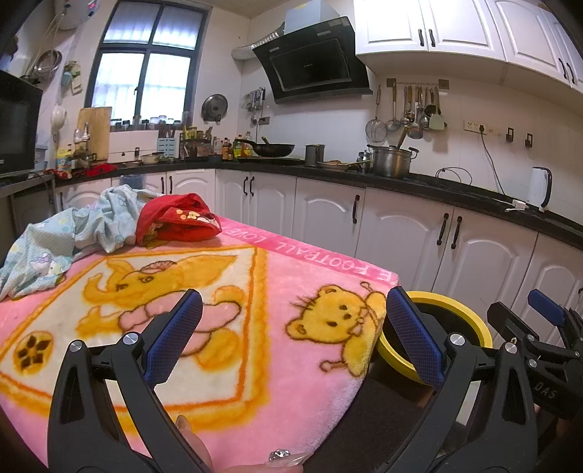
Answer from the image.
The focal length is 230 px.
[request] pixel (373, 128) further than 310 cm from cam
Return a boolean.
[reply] False
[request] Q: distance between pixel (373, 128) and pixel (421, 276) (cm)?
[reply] 100.6 cm
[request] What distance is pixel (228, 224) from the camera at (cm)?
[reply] 70.9 cm
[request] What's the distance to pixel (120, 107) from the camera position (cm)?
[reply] 136.4 cm
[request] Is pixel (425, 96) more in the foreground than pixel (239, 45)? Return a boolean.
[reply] True
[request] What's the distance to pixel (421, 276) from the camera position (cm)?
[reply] 81.6 cm
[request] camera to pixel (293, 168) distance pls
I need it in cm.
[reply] 114.4 cm
